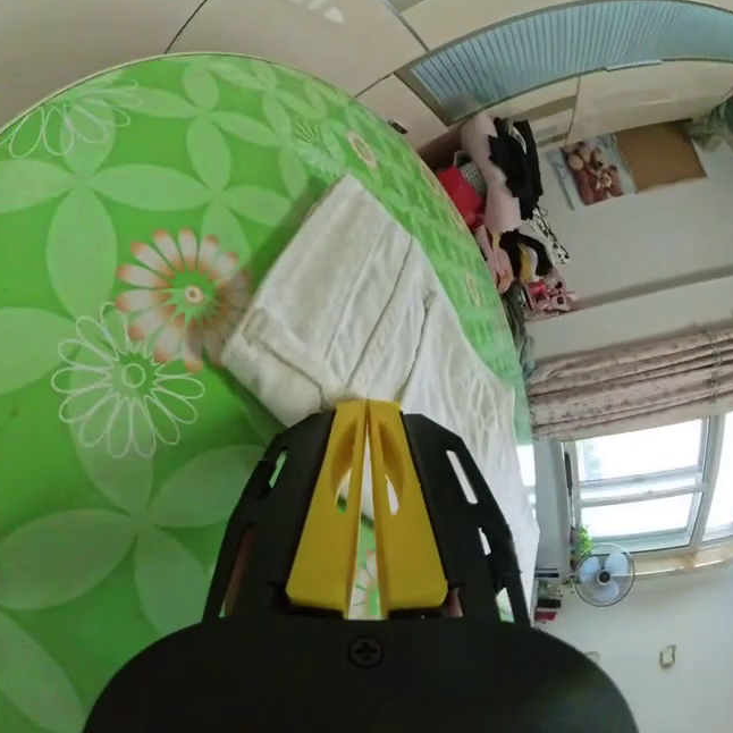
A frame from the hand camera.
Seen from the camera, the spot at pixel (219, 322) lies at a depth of six inches.
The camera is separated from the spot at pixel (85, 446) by four inches.
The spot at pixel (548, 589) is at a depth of one hundred eleven inches.
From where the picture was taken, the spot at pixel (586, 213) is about seventy-five inches away.
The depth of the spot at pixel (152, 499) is four inches.
